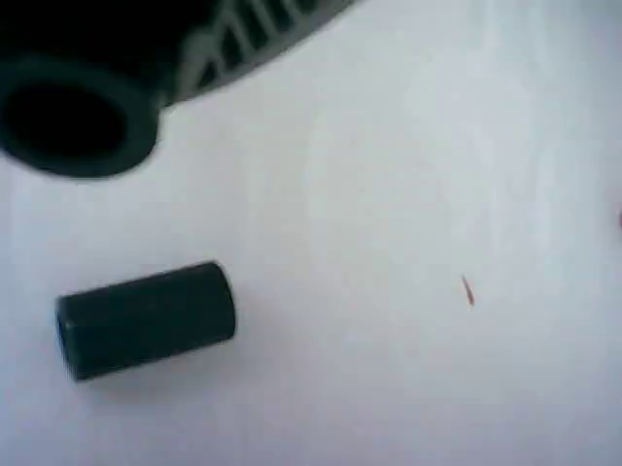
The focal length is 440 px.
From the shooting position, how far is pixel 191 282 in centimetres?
10.6

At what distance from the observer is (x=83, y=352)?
0.098 meters

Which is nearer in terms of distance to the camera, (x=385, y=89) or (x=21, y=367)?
(x=21, y=367)

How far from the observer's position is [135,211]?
0.116 meters

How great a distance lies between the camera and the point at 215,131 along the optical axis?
0.125 meters

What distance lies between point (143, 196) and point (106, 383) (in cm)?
4.8

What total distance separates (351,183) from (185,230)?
53 millimetres

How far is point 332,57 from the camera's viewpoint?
5.46 inches

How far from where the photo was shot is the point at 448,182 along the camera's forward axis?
0.152 meters

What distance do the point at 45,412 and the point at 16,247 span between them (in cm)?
4.1

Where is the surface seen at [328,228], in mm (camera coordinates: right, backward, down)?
(7, -136, 1)

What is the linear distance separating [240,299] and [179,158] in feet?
0.140

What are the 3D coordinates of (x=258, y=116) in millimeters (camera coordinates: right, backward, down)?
(-14, -129, -32)

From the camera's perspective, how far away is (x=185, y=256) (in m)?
0.120

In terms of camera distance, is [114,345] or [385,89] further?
[385,89]

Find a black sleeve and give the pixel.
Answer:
(79, 116)

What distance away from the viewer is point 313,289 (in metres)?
0.133
